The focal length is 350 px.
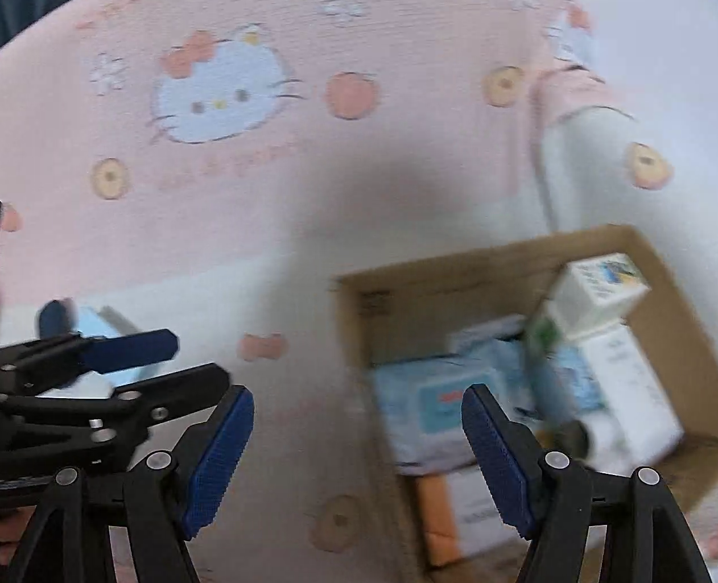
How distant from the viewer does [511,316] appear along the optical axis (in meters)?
0.305

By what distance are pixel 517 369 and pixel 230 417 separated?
11.19 inches

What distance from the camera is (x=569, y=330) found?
265mm

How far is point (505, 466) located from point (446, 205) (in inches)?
17.28

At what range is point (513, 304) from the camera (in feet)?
0.968

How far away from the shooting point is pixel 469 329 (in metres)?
0.305

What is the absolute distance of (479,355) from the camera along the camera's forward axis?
30.5 cm

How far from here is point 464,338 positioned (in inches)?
12.13

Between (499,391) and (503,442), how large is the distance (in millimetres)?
231

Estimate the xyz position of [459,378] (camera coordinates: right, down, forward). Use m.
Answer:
(0.090, 0.077, 0.296)

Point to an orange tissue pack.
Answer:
(462, 515)

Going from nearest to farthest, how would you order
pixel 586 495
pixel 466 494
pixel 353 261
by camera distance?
pixel 586 495 → pixel 466 494 → pixel 353 261

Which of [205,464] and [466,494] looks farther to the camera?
[466,494]

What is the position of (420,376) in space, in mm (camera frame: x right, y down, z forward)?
(54, 75, 300)

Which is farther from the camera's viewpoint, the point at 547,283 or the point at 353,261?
the point at 353,261

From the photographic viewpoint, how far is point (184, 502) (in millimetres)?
62

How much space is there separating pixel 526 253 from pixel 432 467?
190 mm

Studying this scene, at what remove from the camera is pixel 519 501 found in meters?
0.066
